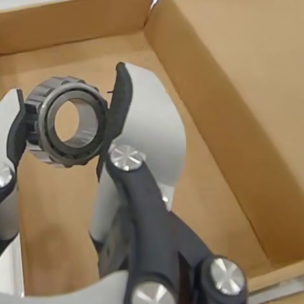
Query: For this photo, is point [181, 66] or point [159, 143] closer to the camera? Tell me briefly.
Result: That would be point [159, 143].
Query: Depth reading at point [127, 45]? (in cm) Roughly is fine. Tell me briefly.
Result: About 39 cm from the camera.
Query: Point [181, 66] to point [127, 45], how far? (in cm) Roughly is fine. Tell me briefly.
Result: 8 cm or so.
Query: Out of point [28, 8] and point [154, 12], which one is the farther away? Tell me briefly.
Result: Point [154, 12] is further.
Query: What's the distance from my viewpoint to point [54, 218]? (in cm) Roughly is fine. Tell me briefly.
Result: I'd say 28 cm.
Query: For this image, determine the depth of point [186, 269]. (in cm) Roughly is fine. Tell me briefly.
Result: 8 cm, roughly.
